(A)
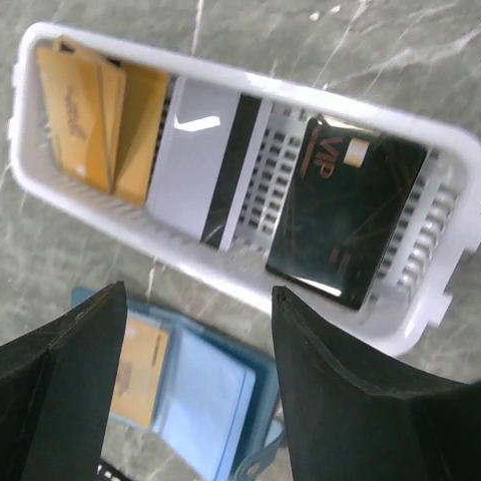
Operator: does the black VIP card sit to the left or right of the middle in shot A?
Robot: Right
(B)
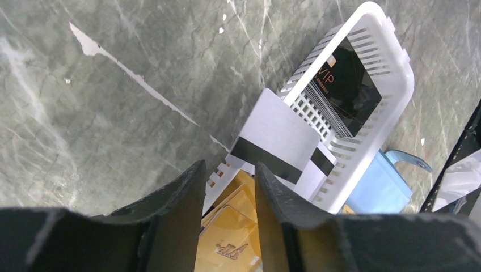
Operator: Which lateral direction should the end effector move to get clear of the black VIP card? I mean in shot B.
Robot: Left
